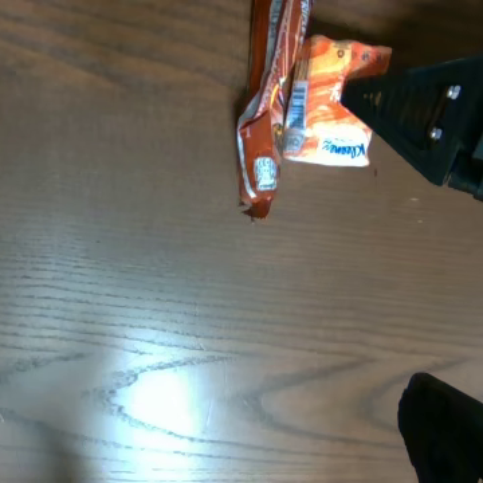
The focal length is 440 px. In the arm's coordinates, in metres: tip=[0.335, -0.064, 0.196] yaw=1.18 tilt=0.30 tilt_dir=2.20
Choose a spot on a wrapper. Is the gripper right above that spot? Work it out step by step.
Wrapper: pixel (273, 99)
Where the gripper would land: (140, 231)
Offset right in the image: about 0.075 m
Offset up in the image: about 0.084 m
Image right, in the arm's axes = (cos(yaw), sin(yaw)) = (cos(1.18), sin(1.18)) = (0.381, 0.925)
Image up, in the arm's axes = (-sin(yaw), cos(yaw)) = (-0.925, 0.381)
Move = offset right * image right + offset up * image up = 0.075 * (0.381, 0.925) + 0.084 * (-0.925, 0.381) = (-0.049, 0.101) m
Target = tip + move = (0.335, -0.064) + (-0.049, 0.101) = (0.286, 0.037) m
Length of the move = sqrt((-0.049)^2 + 0.101^2) = 0.112 m
Lined up (within 0.02 m)? 0.112 >= 0.02, so no
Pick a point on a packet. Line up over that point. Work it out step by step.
Packet: pixel (333, 109)
Where the gripper would land: (140, 231)
Offset right in the image: about 0.114 m
Offset up in the image: about 0.080 m
Image right, in the arm's axes = (cos(yaw), sin(yaw)) = (cos(1.18), sin(1.18)) = (0.381, 0.925)
Image up, in the arm's axes = (-sin(yaw), cos(yaw)) = (-0.925, 0.381)
Move = offset right * image right + offset up * image up = 0.114 * (0.381, 0.925) + 0.080 * (-0.925, 0.381) = (-0.031, 0.136) m
Target = tip + move = (0.335, -0.064) + (-0.031, 0.136) = (0.304, 0.072) m
Length of the move = sqrt((-0.031)^2 + 0.136^2) = 0.139 m
Lined up already (within 0.02 m)? 0.139 >= 0.02, so no
